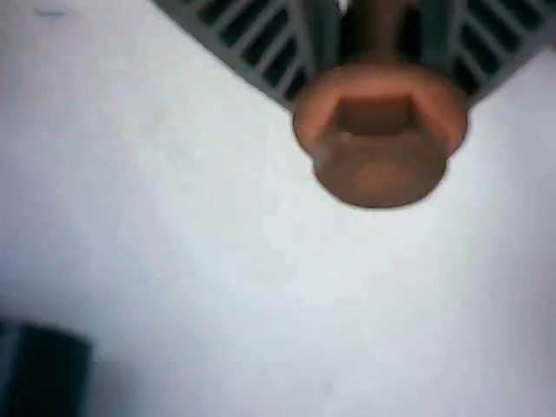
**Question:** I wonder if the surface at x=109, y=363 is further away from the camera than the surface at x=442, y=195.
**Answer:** Yes.

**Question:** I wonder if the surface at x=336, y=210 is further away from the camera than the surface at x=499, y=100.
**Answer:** Yes.

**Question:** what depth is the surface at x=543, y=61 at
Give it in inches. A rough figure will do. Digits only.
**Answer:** 6

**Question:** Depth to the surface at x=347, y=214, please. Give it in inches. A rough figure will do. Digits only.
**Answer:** 8

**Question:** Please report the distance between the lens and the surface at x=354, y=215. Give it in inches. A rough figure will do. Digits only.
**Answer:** 8

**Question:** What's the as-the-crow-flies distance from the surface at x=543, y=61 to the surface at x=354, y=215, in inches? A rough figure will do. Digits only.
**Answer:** 4

